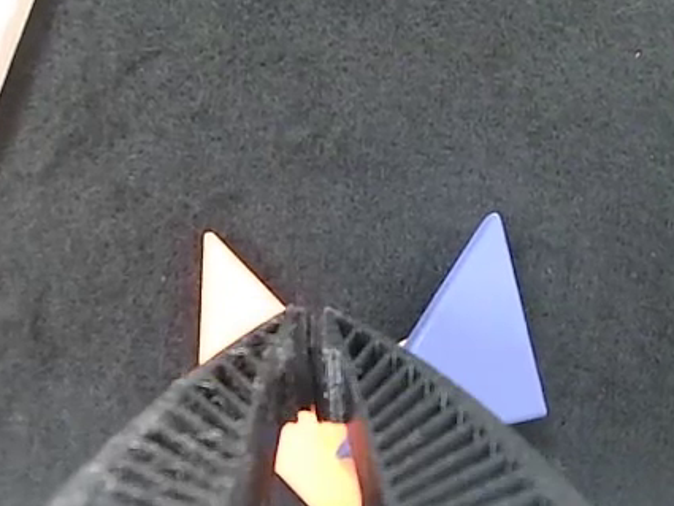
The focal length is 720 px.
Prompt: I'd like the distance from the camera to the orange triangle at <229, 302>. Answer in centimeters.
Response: About 16.4cm

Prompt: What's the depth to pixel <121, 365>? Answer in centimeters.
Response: About 16.2cm

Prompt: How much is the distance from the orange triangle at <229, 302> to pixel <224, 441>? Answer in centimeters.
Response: About 6.5cm

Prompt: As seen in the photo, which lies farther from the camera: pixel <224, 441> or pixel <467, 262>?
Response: Pixel <467, 262>

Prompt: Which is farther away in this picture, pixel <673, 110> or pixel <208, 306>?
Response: Pixel <673, 110>

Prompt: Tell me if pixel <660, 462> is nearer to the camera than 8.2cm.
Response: Nope

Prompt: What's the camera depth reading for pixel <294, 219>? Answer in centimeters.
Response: About 17.6cm

